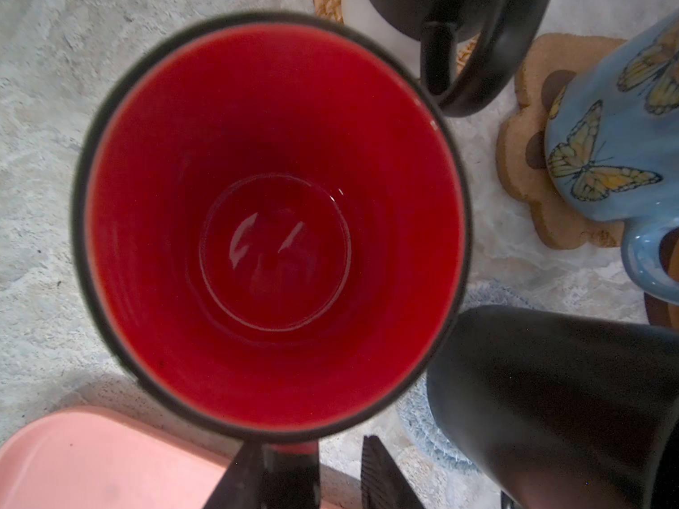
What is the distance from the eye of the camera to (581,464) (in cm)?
8.9

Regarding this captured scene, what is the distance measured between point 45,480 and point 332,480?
14.1 cm

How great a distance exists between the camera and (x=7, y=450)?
11.4cm

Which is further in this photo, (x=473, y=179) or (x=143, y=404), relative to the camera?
(x=473, y=179)

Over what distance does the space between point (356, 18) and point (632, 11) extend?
0.196 m

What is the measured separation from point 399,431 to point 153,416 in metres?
0.133

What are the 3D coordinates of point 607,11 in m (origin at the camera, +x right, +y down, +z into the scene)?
(0.169, -0.144, 0.216)

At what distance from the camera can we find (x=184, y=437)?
14.4 centimetres

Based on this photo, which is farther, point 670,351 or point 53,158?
point 53,158

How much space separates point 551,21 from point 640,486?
23.4 centimetres

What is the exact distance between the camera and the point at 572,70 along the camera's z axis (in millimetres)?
201

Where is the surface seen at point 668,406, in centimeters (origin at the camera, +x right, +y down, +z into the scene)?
(8.1, 3.5, 8.0)

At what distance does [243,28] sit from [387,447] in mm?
187

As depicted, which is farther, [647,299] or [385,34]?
[647,299]

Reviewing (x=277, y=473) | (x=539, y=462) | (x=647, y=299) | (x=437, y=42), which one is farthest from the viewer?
(x=647, y=299)

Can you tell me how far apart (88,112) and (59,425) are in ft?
0.460

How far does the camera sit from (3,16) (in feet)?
0.438

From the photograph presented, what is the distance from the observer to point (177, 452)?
0.134 metres

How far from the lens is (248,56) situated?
6.9 centimetres

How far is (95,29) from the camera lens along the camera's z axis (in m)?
0.143

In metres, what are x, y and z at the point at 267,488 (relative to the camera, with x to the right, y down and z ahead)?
(-0.018, 0.056, 0.073)

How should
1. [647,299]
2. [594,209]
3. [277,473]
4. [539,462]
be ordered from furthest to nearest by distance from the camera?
[647,299], [594,209], [539,462], [277,473]

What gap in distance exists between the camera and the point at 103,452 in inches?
5.18
